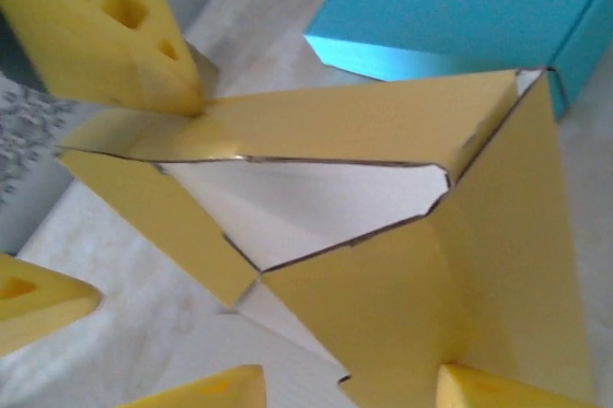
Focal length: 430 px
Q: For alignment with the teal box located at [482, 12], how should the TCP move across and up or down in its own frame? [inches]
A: 2.6 inches right / 3.0 inches up
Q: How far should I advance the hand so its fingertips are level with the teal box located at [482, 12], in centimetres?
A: 17.3 centimetres
